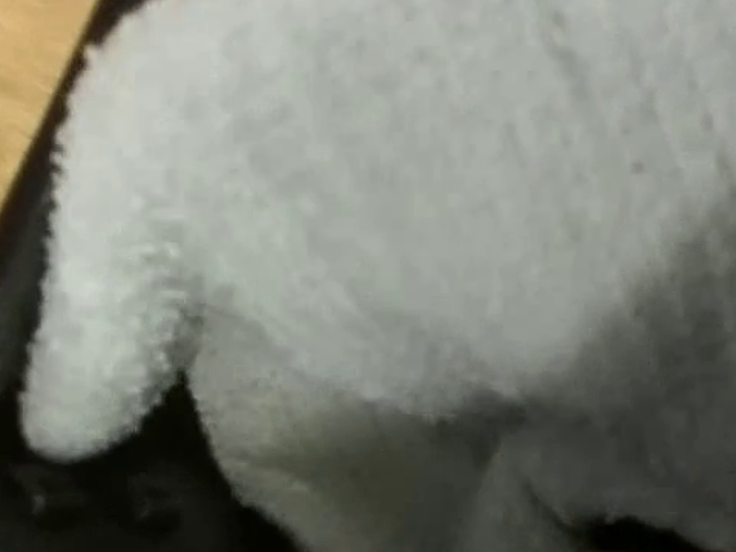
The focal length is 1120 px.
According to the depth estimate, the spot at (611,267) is 12.4 cm from the camera.
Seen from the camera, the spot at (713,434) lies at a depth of 12.5 cm.
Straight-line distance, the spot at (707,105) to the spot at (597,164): 1.3 cm.
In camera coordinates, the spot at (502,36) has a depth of 12.1 cm.
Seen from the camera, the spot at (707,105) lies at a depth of 11.6 cm.
